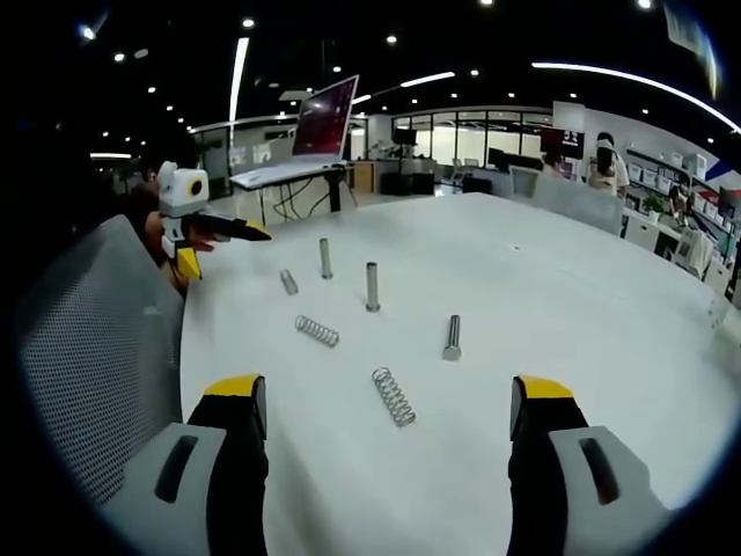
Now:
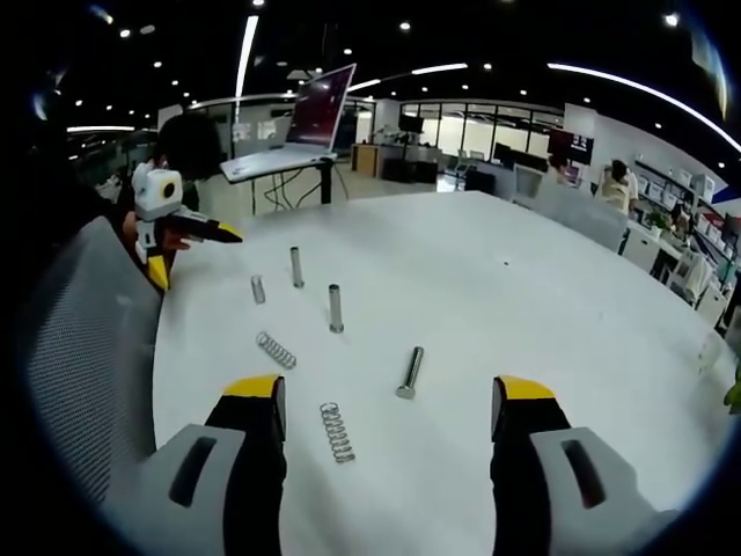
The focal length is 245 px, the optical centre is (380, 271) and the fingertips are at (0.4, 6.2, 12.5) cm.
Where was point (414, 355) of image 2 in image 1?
[452, 323]
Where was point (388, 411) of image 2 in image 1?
[437, 372]
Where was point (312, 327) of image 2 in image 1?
[348, 308]
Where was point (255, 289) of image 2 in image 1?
[285, 282]
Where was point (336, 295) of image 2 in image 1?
[373, 273]
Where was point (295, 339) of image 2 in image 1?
[335, 319]
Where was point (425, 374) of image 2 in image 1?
[463, 340]
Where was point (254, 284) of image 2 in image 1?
[283, 278]
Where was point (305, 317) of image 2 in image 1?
[339, 301]
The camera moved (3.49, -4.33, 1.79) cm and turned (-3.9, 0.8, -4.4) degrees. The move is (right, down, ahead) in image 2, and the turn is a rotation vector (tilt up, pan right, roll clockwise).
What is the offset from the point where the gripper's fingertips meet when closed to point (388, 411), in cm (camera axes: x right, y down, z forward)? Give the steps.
Same point in image 1: (437, 372)
Lens distortion: too large to triangulate
Depth by eye: about 19.0 cm
Right of the camera: about 0.7 cm
Down from the camera: about 12.3 cm
Offset = (right, down, depth) - fingertips = (0.7, 12.3, 19.0) - (0.4, 6.2, 12.5) = (0.3, 6.1, 6.5) cm
Between the fingers? no
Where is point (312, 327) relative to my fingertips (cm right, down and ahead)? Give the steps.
Same point in image 1: (348, 308)
Lens distortion: small
Corrected for the turn = (348, 308) rotated by (3.9, -0.8, 4.4) degrees = (343, 288)
Parallax in y = 288 - 327 = -39 px
Pixels from centre = 288 - 271 = 17 px
Depth = (focal length * move down - pixels from centre * move ahead) / parallax = (245 * (-4.33) - 17 * 1.79) / (-39) = (-1060.85 - 30.43) / (-39) = -1091.28 / (-39) = 28.0 cm
Right of the camera: about -8.1 cm
Down from the camera: about 6.6 cm
Offset = (right, down, depth) - fingertips = (-8.1, 6.6, 28.0) - (0.4, 6.2, 12.5) = (-8.5, 0.4, 15.5) cm
Between the fingers? no
